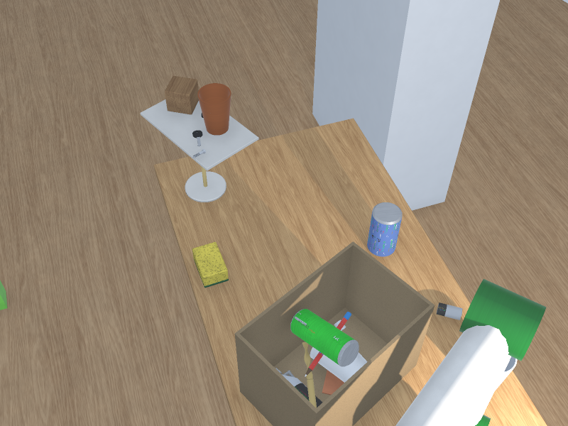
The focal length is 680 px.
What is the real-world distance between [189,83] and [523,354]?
93.2 centimetres

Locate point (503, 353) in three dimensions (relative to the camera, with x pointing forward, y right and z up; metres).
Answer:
(1.024, 0.330, -0.212)

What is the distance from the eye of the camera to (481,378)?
1.008m

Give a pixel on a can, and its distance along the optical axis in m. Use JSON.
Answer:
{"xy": [384, 228], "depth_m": 1.484}

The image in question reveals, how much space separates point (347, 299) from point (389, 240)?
0.575 feet

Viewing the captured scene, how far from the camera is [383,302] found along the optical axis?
1333 mm

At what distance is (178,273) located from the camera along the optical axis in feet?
8.141

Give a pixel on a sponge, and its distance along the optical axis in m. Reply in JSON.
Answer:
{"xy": [210, 264], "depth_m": 1.494}

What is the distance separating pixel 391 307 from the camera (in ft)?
4.334

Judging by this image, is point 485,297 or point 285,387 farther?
point 285,387

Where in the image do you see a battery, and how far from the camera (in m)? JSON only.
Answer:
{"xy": [449, 311], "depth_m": 1.438}

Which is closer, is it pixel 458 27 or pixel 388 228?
pixel 388 228

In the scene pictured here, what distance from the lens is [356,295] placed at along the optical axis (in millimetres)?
1403

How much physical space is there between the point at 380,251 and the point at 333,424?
1.554ft

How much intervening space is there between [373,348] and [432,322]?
0.146 m

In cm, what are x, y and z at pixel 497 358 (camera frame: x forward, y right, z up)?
(101.9, 32.0, -21.9)

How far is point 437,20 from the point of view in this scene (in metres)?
2.011

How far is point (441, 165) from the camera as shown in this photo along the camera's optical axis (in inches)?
99.88

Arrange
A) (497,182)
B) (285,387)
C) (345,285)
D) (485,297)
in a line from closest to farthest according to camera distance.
(485,297), (285,387), (345,285), (497,182)

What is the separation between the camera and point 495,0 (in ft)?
6.665
